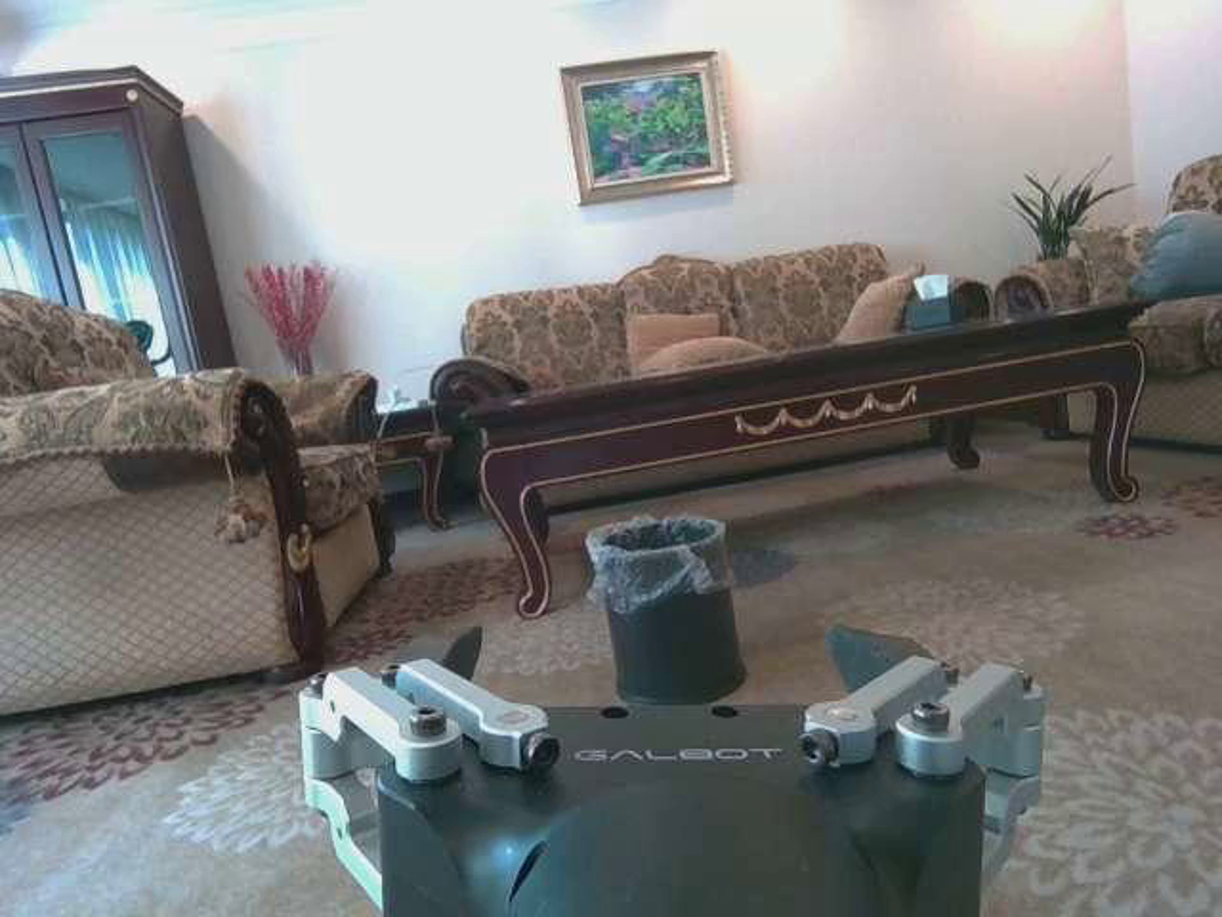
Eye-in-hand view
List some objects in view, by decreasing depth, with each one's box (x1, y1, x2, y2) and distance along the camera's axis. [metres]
- green potted plant: [1012, 157, 1132, 260], 3.808 m
- framed painting: [561, 52, 733, 204], 3.791 m
- pink flower vase: [244, 262, 334, 376], 3.628 m
- beige cushion: [724, 243, 888, 353], 3.621 m
- floral sofa: [432, 243, 930, 506], 3.541 m
- beige cushion: [626, 313, 720, 374], 3.508 m
- beige cushion: [834, 264, 924, 344], 3.278 m
- dark wooden cabinet: [0, 67, 235, 373], 3.260 m
- wooden side table: [374, 401, 453, 531], 3.024 m
- beige cushion: [638, 336, 769, 374], 2.978 m
- beige cushion: [1069, 224, 1151, 304], 2.670 m
- blue cushion: [1130, 212, 1222, 300], 2.361 m
- floral sofa: [997, 155, 1222, 447], 2.281 m
- beige cushion: [1130, 296, 1222, 376], 2.207 m
- tissue box: [903, 275, 964, 331], 2.183 m
- beige cushion: [298, 443, 380, 533], 1.885 m
- dark wooden coffee table: [466, 304, 1146, 617], 1.845 m
- floral armchair: [0, 290, 393, 714], 1.516 m
- black trash can: [586, 516, 745, 705], 1.187 m

